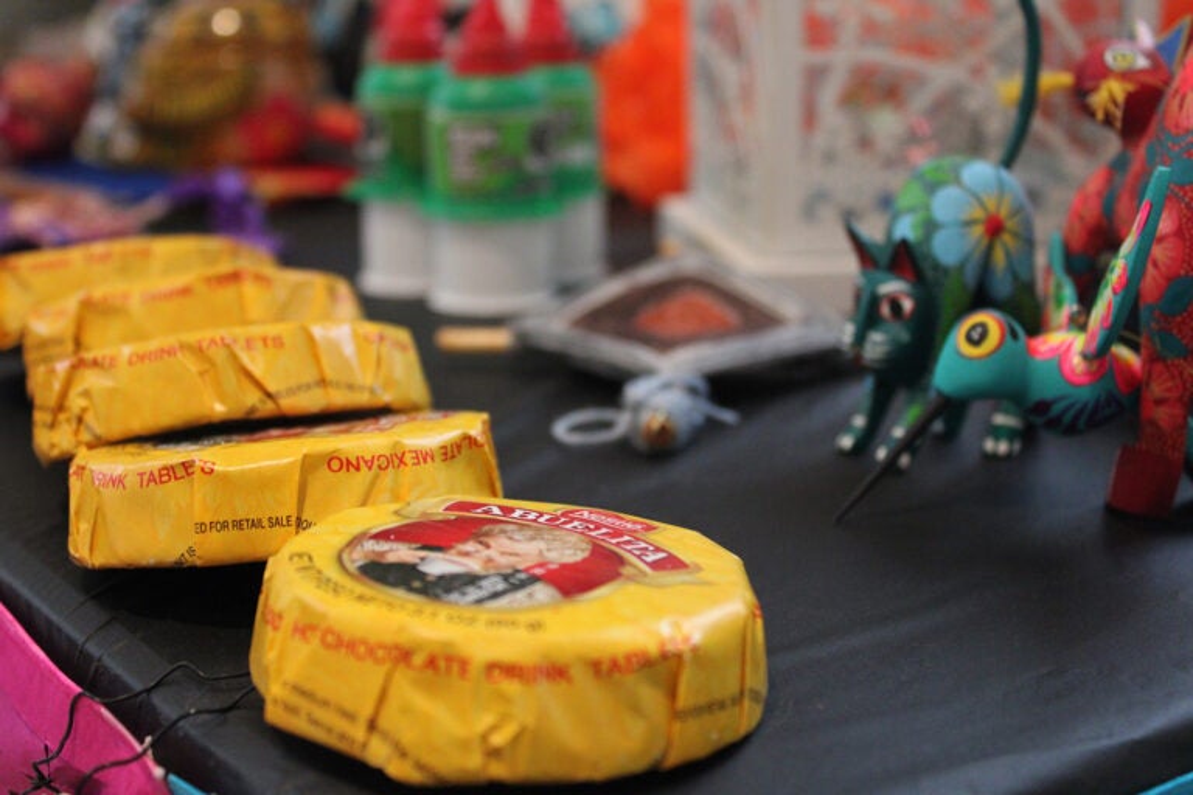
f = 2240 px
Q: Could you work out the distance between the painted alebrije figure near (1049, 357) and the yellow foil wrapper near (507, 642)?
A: About 148 millimeters.
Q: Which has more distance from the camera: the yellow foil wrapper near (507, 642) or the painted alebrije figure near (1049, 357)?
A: The painted alebrije figure.
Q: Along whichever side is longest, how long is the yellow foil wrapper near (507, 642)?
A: About 81 millimeters.
